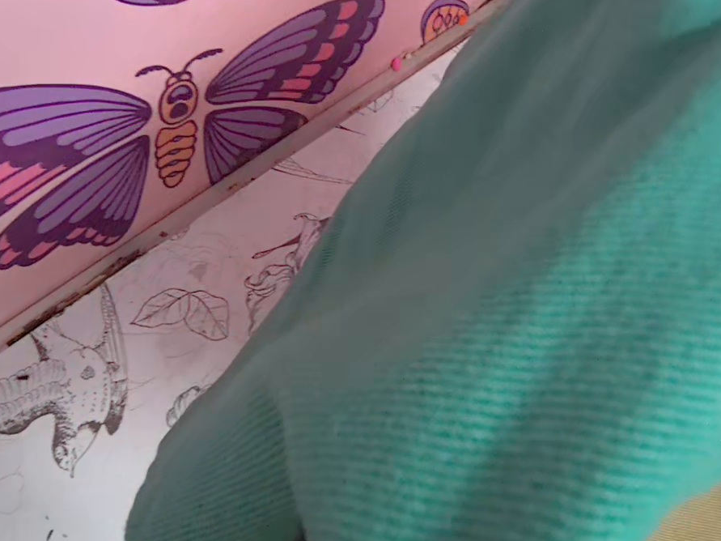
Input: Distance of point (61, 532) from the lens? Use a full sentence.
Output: Relative to the camera, point (61, 532) sits at a depth of 32.4 cm.
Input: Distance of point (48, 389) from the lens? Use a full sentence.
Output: Relative to the camera, point (48, 389) sits at a depth of 35.8 cm.
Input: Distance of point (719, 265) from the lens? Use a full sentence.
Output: Relative to the camera, point (719, 265) sits at a depth of 7.0 cm.
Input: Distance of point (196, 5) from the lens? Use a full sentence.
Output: Relative to the camera, point (196, 5) sits at a depth of 33.0 cm.
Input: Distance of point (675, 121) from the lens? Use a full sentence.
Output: Relative to the camera, point (675, 121) sits at a depth of 8.0 cm.
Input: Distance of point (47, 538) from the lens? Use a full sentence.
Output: Relative to the camera, point (47, 538) sits at a depth of 32.3 cm.
